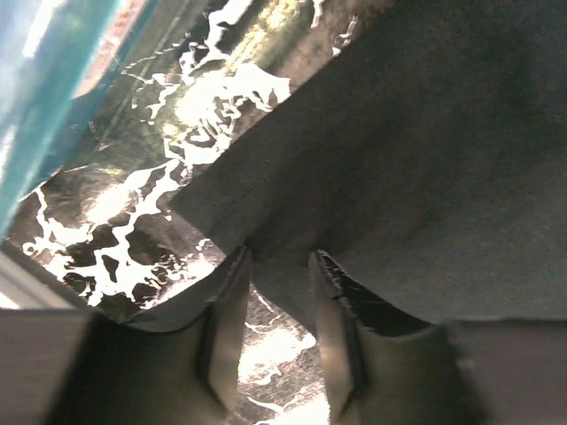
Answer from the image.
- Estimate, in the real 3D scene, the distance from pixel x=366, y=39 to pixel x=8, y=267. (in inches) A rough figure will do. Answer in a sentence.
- The straight-line distance between pixel x=366, y=39 and pixel x=8, y=267 is 8in.
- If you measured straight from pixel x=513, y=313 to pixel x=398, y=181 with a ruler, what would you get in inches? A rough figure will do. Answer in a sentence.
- A straight line from pixel x=513, y=313 to pixel x=398, y=181 would be 3in long.
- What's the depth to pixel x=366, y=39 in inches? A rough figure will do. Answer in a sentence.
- Pixel x=366, y=39 has a depth from the camera of 4in.
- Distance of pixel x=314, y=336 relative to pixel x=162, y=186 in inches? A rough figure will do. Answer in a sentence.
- In the real scene, pixel x=162, y=186 and pixel x=314, y=336 are separated by 4in, point to point.
